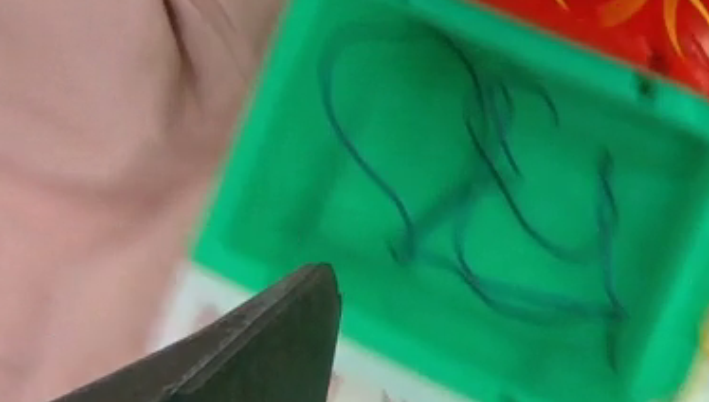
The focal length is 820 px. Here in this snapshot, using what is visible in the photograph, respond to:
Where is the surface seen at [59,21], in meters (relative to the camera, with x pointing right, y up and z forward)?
(-0.126, 0.080, 0.394)

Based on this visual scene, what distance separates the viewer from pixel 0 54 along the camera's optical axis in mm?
402

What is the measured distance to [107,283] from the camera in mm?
350

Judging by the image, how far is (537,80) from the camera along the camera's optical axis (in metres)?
0.33

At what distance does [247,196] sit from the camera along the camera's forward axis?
30.0cm

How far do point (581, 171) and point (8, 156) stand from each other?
9.86 inches

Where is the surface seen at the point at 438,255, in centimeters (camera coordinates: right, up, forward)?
(3.6, -2.3, 34.8)

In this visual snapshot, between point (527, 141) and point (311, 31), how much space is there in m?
0.10

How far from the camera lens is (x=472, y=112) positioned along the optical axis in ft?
1.12

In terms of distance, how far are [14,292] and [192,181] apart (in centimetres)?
9.6

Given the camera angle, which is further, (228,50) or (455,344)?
(228,50)

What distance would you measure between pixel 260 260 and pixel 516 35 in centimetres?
12.0

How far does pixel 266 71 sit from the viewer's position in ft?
0.96

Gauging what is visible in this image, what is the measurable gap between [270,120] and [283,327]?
179mm

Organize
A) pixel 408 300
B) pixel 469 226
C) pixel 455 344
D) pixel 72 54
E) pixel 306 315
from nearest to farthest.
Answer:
pixel 306 315 → pixel 455 344 → pixel 408 300 → pixel 469 226 → pixel 72 54

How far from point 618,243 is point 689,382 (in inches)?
2.47

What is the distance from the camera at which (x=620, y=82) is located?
0.25 m

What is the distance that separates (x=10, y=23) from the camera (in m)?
0.41

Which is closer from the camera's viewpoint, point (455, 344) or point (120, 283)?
point (455, 344)

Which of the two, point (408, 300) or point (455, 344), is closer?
point (455, 344)

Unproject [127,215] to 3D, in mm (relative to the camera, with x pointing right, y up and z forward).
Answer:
(-95, -6, 385)

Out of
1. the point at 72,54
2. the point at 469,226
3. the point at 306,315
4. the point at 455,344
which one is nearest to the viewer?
the point at 306,315

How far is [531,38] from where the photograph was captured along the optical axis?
0.26m
